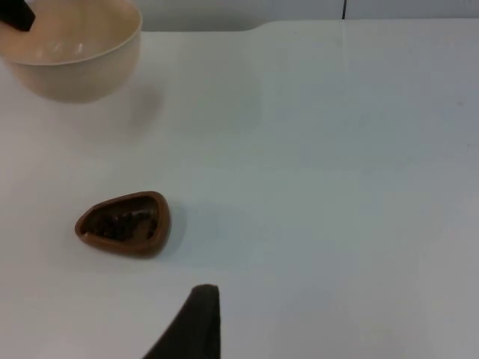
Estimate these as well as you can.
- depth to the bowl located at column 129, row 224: 48cm
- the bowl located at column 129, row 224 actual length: 9cm
